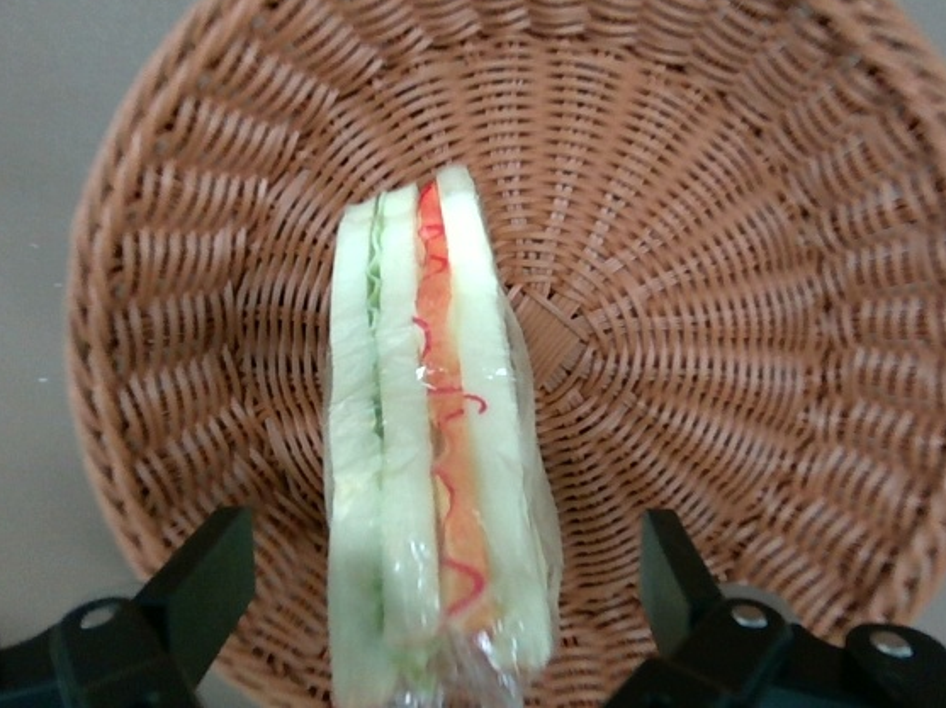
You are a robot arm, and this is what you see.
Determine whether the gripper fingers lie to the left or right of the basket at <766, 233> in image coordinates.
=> Left
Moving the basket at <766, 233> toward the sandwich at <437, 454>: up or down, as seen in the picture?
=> Down
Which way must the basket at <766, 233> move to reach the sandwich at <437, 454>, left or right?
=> Left
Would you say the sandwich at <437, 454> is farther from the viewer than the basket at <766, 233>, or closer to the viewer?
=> Closer
